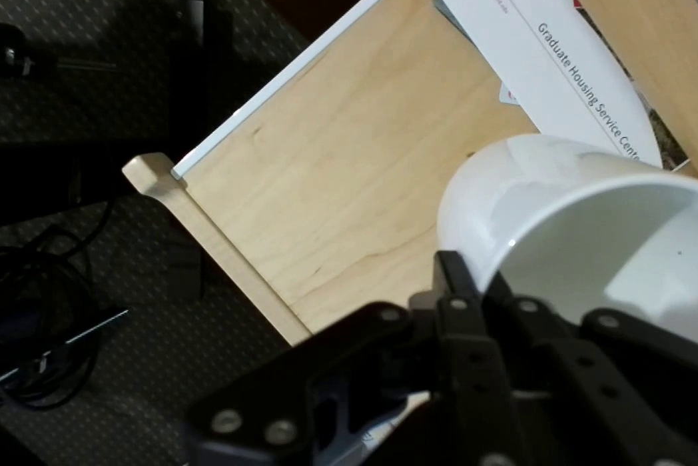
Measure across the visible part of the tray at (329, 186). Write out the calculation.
Real size ≈ 24.9 cm
Opposite edges: (219, 264), (498, 79)
Apparent size = sqrt((498 - 219)^2 + (264 - 79)^2) = 335 px
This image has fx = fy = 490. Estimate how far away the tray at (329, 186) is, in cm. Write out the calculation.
Depth = focal length * real size / apparent size = 490 * 24.9 / 335 = 36.4 cm
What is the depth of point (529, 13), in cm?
32.8
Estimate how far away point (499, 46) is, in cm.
33.5
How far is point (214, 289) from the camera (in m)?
1.145
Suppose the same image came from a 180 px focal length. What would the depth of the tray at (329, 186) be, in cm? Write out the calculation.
Depth = focal length * real size / apparent size = 180 * 24.9 / 335 = 13.4 cm
